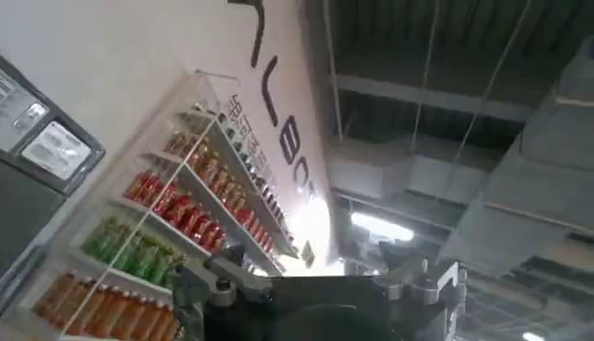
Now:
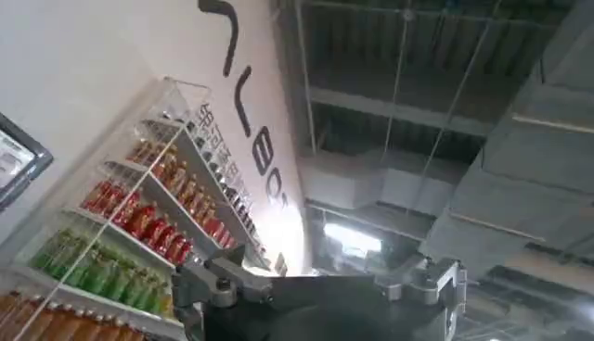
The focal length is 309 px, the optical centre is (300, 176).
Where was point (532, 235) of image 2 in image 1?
[574, 225]
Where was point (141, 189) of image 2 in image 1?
[177, 179]
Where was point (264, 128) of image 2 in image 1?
[291, 117]
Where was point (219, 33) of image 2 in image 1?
[246, 24]
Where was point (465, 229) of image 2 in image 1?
[499, 218]
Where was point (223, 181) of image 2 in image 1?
[252, 170]
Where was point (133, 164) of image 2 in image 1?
[169, 156]
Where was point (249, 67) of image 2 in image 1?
[275, 57]
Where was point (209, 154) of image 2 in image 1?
[239, 144]
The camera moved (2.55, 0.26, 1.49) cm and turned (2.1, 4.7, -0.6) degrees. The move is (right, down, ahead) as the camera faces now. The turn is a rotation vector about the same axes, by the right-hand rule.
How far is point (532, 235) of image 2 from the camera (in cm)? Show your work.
Match in image 1: (574, 225)
Lens distortion: small
Without the rotation = (574, 225) rotated by (-2.1, -4.7, 0.6) degrees = (533, 236)
Shift in x = 533 - 532 = 1 px, too small to triangulate
Depth ~ 399.5 cm
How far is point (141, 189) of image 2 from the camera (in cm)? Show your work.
Match in image 1: (177, 179)
Lens distortion: small
Without the rotation = (177, 179) rotated by (-2.1, -4.7, 0.6) degrees = (146, 189)
Shift in x = 146 - 141 = 5 px, too small to triangulate
Depth ~ 174.9 cm
